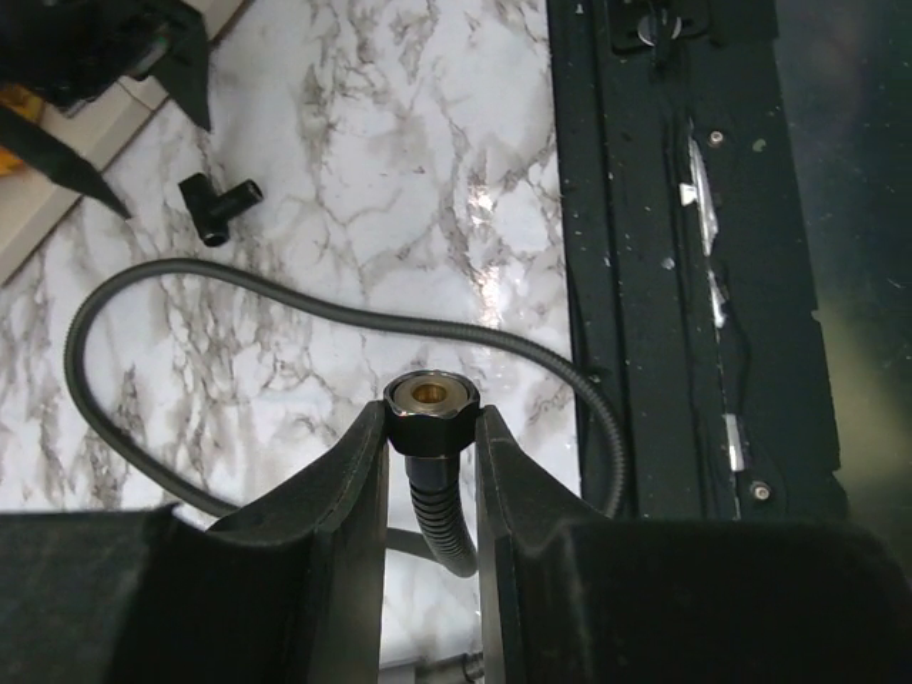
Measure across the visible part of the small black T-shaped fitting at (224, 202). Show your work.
Physical span ≈ 6.3 cm
Edges: (191, 217), (258, 189)
Span in the image = √((258 - 191)² + (217 - 189)²) = 73 px
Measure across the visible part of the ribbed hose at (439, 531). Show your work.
Physical span ≈ 1.2 cm
Edges: (423, 535), (464, 525)
Span in the image = √((464 - 423)² + (535 - 525)²) = 42 px
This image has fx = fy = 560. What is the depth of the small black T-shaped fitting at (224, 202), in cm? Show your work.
Depth = focal length · physical span / span in the image = 560 · 6.3 / 73 = 48.3 cm
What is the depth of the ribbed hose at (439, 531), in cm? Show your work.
Depth = focal length · physical span / span in the image = 560 · 1.2 / 42 = 16.0 cm
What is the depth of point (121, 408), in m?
0.482
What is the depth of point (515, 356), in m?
0.403
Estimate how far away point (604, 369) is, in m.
0.388
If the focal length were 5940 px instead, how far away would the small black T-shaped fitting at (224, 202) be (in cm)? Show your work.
Depth = focal length · physical span / span in the image = 5940 · 6.3 / 73 = 512.6 cm
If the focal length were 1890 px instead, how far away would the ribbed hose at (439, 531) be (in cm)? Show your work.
Depth = focal length · physical span / span in the image = 1890 · 1.2 / 42 = 54.0 cm
